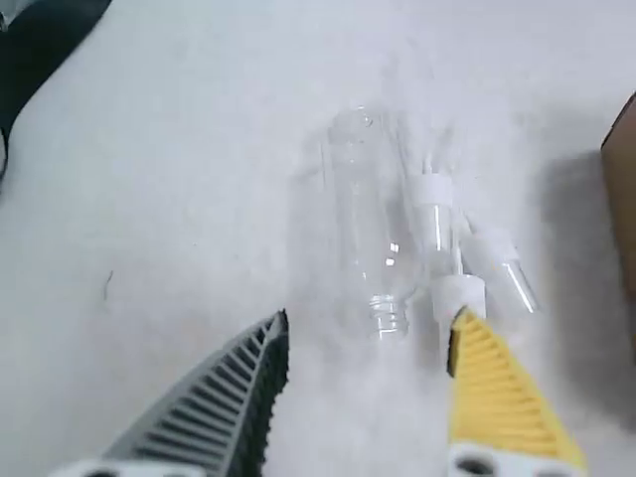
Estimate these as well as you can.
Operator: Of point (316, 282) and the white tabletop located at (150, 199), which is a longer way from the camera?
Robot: white tabletop located at (150, 199)
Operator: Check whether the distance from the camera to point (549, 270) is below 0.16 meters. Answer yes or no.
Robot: no
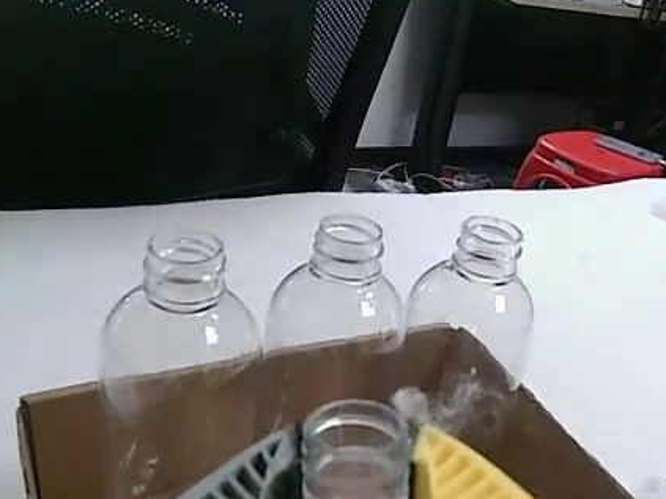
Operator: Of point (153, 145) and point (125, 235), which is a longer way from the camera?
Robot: point (153, 145)
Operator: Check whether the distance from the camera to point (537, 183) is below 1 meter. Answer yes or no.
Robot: no
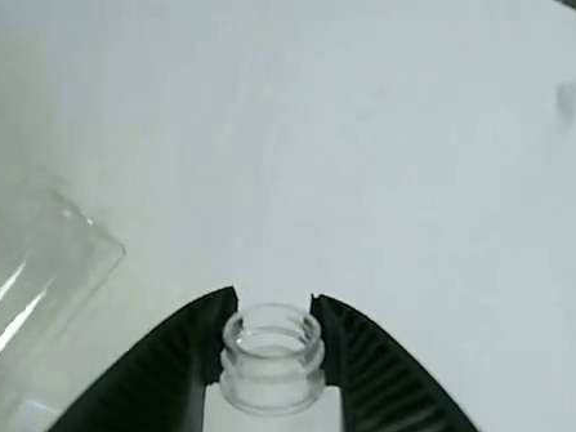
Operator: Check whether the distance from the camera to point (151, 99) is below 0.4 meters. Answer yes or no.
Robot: yes
